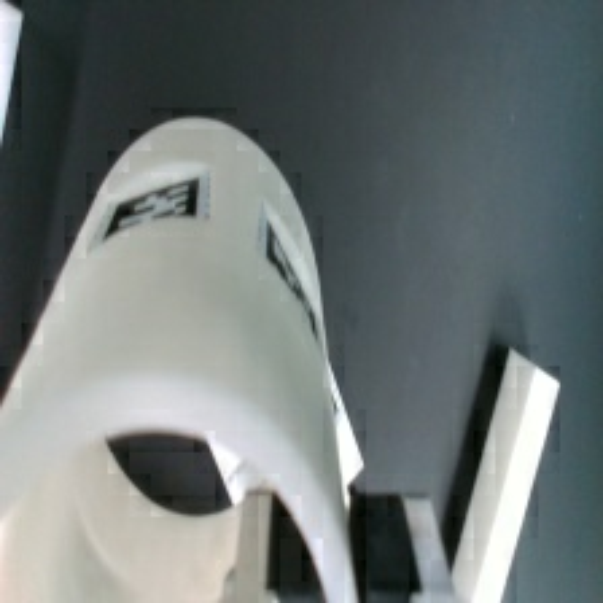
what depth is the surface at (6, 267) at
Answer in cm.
25.7 centimetres
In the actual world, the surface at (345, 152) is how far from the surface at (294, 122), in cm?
3.6 centimetres
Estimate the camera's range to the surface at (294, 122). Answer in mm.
277 millimetres
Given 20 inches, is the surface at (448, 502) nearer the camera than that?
Yes
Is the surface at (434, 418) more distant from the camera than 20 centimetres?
Yes
